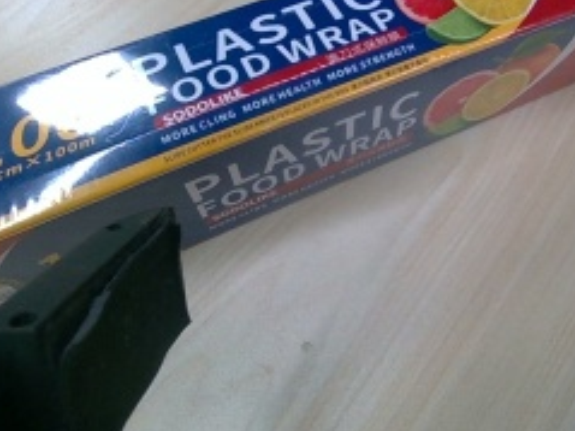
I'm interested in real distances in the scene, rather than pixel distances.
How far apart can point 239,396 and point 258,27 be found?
12.1 cm

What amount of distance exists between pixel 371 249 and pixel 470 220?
0.132ft

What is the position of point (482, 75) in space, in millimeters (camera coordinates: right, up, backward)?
(70, 50, -179)

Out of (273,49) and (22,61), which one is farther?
(22,61)

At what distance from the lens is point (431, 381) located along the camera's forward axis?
172 millimetres

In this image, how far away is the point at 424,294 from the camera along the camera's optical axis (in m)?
0.184

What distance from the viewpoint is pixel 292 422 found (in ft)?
0.560

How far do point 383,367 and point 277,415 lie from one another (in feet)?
0.124

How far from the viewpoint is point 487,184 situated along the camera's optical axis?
199mm

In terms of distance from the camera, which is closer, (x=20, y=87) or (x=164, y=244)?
(x=164, y=244)

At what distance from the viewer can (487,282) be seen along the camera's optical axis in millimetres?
183

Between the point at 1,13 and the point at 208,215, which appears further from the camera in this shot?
the point at 1,13

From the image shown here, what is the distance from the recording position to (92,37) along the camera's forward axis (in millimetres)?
240

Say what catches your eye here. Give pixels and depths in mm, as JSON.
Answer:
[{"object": "box", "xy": [309, 87], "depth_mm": 160}]

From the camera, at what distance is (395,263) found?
0.620 feet

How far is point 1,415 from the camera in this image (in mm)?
64

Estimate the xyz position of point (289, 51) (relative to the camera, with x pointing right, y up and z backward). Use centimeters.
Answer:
(0.1, 5.2, -16.6)

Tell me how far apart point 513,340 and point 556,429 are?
0.101 feet
